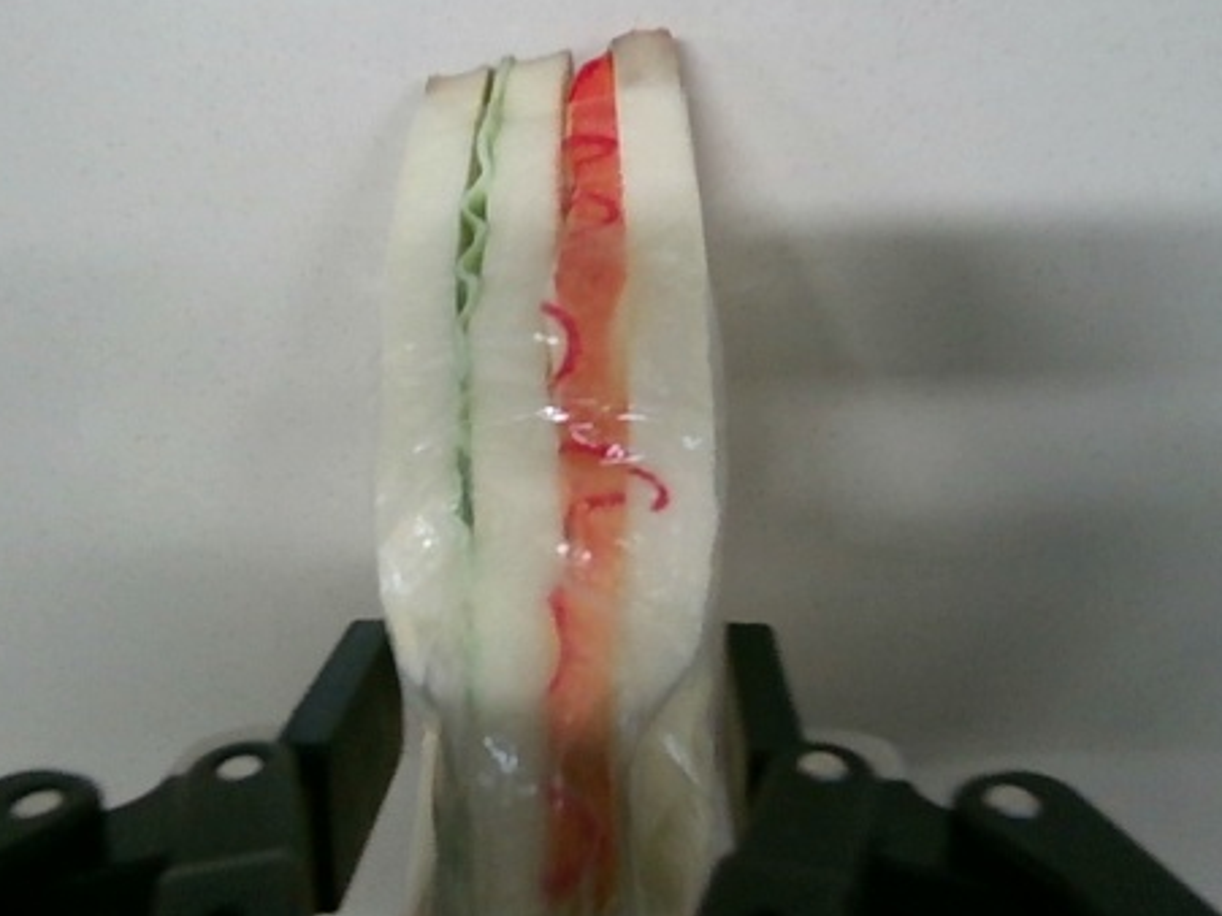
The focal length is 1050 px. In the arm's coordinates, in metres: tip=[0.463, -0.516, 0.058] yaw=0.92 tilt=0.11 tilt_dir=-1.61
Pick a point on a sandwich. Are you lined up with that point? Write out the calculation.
Sandwich: at (554, 456)
Going straight down, the gripper lands at: (566, 670)
Offset right in the picture ≈ 0.001 m
Offset up in the picture ≈ 0.038 m
Picture right, in the arm's axes = (cos(yaw), sin(yaw)) = (cos(0.92), sin(0.92)) = (0.606, 0.796)
Picture up, in the arm's axes = (-sin(yaw), cos(yaw)) = (-0.796, 0.606)
Move = offset right * picture right + offset up * picture up = 0.001 * (0.606, 0.796) + 0.038 * (-0.796, 0.606) = (-0.030, 0.024) m
New position = tip + move = (0.463, -0.516) + (-0.030, 0.024) = (0.433, -0.492) m
Length of the move = sqrt((-0.030)^2 + 0.024^2) = 0.038 m
Lined up (within 0.02 m)? 0.038 >= 0.02, so no
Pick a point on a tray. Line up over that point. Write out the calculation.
Tray: at (1125, 74)
Going straight down, the gripper lands at: (566, 670)
Offset right in the picture ≈ 0.095 m
Offset up in the picture ≈ 0.090 m
Picture right, in the arm's axes = (cos(yaw), sin(yaw)) = (cos(0.92), sin(0.92)) = (0.606, 0.796)
Picture up, in the arm's axes = (-sin(yaw), cos(yaw)) = (-0.796, 0.606)
Move = offset right * picture right + offset up * picture up = 0.095 * (0.606, 0.796) + 0.090 * (-0.796, 0.606) = (-0.014, 0.130) m
New position = tip + move = (0.463, -0.516) + (-0.014, 0.130) = (0.449, -0.386) m
Length of the move = sqrt((-0.014)^2 + 0.130^2) = 0.131 m
Lined up before the move (within 0.02 m)? 0.131 >= 0.02, so no
